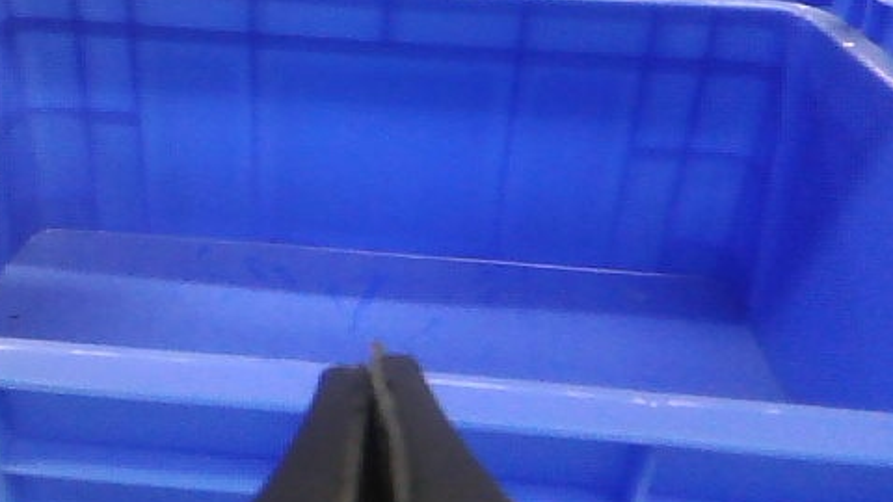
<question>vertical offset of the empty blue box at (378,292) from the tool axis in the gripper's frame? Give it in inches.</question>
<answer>down: 6.3 in</answer>
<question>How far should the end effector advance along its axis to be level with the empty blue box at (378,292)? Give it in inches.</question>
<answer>13.6 in</answer>
